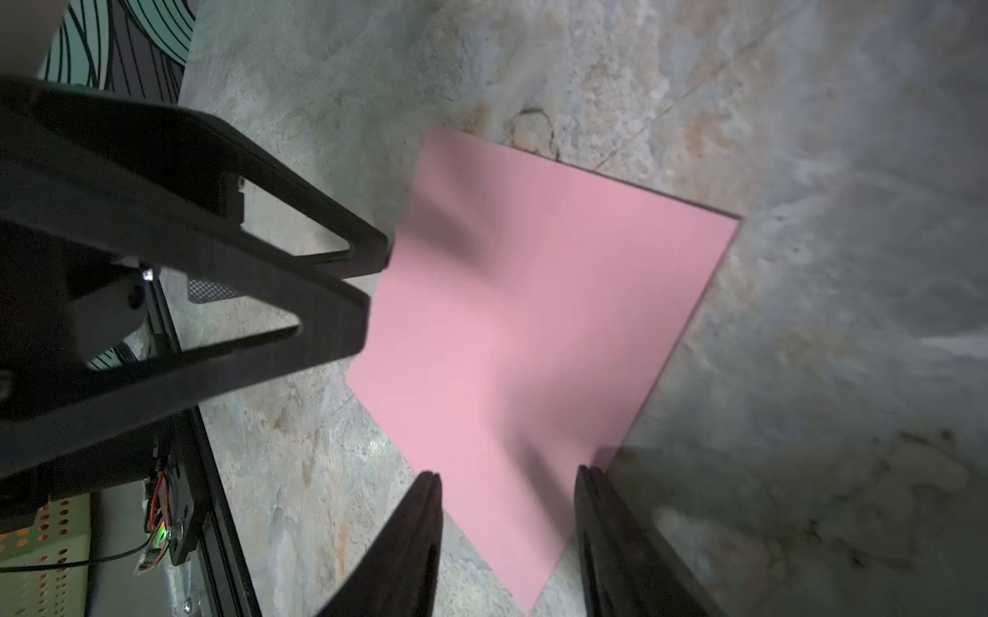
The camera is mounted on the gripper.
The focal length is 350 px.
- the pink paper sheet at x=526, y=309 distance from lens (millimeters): 108
